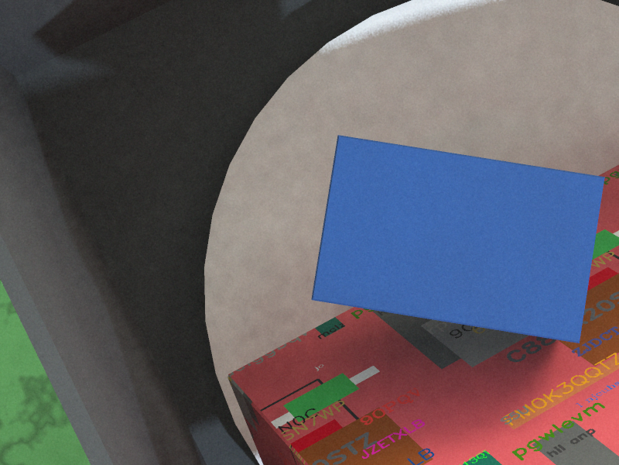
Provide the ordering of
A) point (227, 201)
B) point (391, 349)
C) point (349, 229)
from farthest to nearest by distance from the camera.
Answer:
1. point (227, 201)
2. point (391, 349)
3. point (349, 229)

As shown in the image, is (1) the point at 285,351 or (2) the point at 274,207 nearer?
(1) the point at 285,351

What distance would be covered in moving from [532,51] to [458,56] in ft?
0.101

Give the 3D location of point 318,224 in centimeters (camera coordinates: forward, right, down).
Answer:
(61.2, 0.4, -0.3)

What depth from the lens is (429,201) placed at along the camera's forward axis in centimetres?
43.7

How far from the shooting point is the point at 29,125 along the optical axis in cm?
58.5

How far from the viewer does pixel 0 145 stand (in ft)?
1.584

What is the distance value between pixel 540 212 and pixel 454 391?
0.231 feet

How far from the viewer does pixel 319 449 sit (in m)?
0.468

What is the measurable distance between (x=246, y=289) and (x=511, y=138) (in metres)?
0.128

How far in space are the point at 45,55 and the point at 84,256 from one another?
10.3cm

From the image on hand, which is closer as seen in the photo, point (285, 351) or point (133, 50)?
point (285, 351)

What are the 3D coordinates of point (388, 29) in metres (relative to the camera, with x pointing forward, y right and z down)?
(0.604, 0.032, -0.083)

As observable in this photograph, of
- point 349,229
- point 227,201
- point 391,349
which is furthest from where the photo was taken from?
point 227,201

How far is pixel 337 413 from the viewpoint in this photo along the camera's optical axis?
48.1 cm

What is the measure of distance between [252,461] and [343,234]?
202 millimetres

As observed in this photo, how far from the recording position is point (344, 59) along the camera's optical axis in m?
0.604

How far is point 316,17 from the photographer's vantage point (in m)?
0.625

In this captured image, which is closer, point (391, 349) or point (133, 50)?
point (391, 349)

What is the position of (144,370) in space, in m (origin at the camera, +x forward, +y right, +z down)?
(0.563, -0.063, 0.053)

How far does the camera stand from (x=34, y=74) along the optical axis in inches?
24.54

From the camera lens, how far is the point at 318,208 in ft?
2.007

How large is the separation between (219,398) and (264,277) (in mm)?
55
